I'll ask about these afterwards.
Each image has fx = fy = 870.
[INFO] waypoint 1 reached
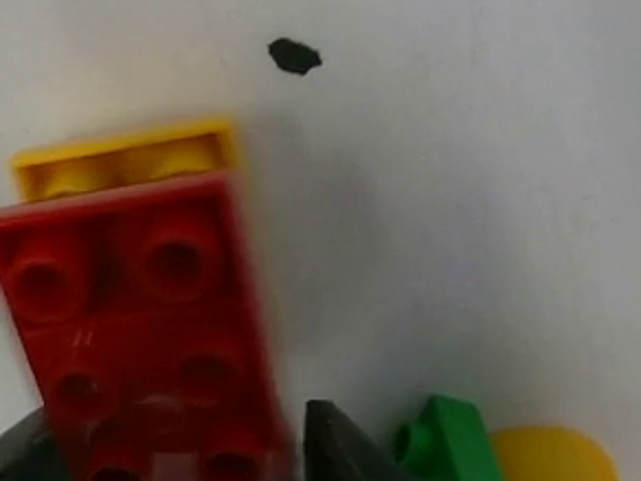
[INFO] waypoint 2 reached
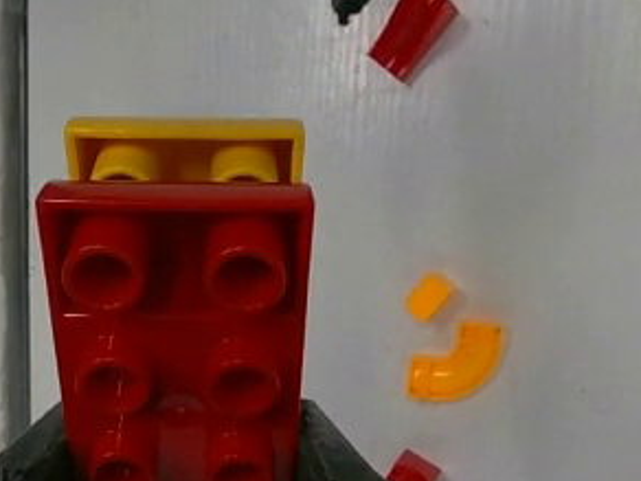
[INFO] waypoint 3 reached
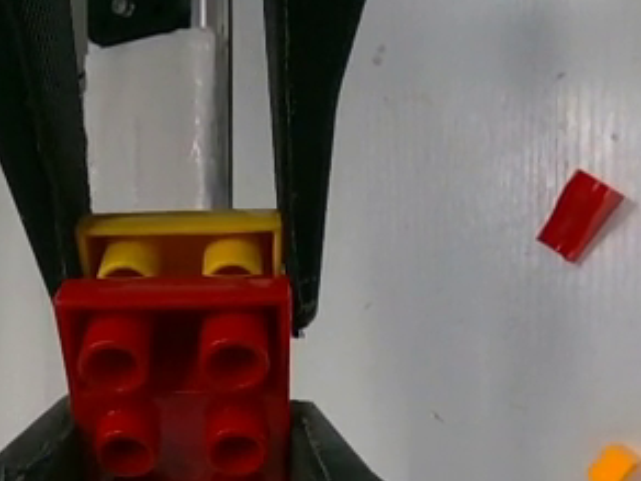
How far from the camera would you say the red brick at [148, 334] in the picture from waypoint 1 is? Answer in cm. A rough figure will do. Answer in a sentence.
Relative to the camera, the red brick at [148, 334] in the picture from waypoint 1 sits at a depth of 11 centimetres.

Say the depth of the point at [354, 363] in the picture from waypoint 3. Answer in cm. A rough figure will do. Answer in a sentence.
From the lens, the point at [354, 363] in the picture from waypoint 3 is about 40 centimetres away.

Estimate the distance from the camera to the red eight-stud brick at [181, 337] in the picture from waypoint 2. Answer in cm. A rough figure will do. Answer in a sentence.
The distance from the camera to the red eight-stud brick at [181, 337] in the picture from waypoint 2 comes out to 11 centimetres.

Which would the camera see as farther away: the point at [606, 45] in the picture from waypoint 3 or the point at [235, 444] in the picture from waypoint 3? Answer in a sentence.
Comparing how far the point at [606, 45] in the picture from waypoint 3 and the point at [235, 444] in the picture from waypoint 3 are from the camera, the farther is the point at [606, 45] in the picture from waypoint 3.

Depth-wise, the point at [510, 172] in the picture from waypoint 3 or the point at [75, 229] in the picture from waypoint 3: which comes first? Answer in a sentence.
Of the two, the point at [510, 172] in the picture from waypoint 3 and the point at [75, 229] in the picture from waypoint 3, the one nearest the camera is the point at [75, 229] in the picture from waypoint 3.

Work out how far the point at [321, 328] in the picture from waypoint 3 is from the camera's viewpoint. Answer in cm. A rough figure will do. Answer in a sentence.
In camera coordinates, the point at [321, 328] in the picture from waypoint 3 has a depth of 41 centimetres.

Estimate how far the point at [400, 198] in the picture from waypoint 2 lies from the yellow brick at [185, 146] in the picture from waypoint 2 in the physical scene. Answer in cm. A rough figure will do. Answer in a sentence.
Between the yellow brick at [185, 146] in the picture from waypoint 2 and the point at [400, 198] in the picture from waypoint 2, the distance is 23 centimetres.

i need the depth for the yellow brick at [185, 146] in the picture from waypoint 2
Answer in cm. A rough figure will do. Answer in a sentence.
The z-distance from the camera to the yellow brick at [185, 146] in the picture from waypoint 2 is 11 centimetres.

